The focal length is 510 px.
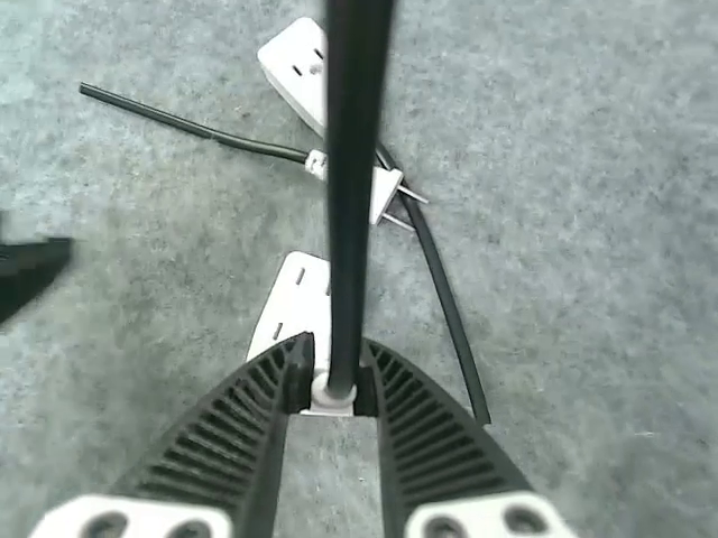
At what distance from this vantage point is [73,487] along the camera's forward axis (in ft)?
0.66

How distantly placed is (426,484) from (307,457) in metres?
0.12

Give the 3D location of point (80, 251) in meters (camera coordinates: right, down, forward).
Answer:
(-0.126, -0.006, 0.235)

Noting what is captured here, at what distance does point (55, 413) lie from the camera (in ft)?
0.70

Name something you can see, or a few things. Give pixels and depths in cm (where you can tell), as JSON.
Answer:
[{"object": "socket", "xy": [294, 308], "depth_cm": 20.4}, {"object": "cord", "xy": [350, 168]}, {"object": "plug", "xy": [381, 201], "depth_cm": 20.6}]

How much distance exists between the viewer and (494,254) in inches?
8.22

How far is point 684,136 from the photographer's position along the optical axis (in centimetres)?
21.1

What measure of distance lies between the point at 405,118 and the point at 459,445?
0.564ft

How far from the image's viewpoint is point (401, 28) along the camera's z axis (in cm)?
24.6

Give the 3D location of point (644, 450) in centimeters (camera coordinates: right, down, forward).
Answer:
(10.3, 6.6, 18.1)

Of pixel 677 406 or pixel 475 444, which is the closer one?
pixel 475 444

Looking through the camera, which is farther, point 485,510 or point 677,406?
point 677,406

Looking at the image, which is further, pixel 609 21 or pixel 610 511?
pixel 609 21

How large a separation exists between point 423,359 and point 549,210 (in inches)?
3.18

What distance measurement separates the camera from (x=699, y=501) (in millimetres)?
174

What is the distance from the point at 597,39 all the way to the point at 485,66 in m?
0.05

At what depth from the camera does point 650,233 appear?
0.664 ft

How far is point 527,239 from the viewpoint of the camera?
0.21 metres
